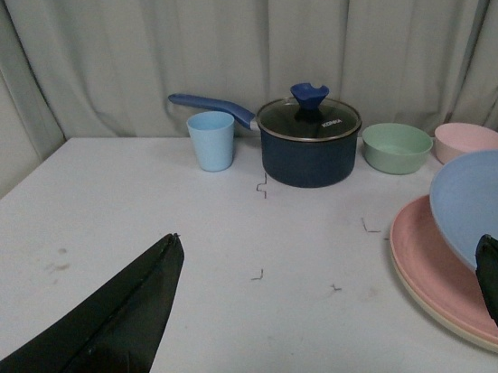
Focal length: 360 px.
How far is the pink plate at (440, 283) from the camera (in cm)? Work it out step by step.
Actual span ≈ 17.1 cm
Edge pixels: (399, 212), (477, 344)
Span in pixels = sqrt((477 - 399)^2 + (344 - 212)^2) = 153 px
Distance = focal length * actual span / span in pixels = 360 * 17.1 / 153 = 40.2 cm
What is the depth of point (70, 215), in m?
0.52
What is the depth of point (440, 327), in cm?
35.9
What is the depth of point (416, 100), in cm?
67.2
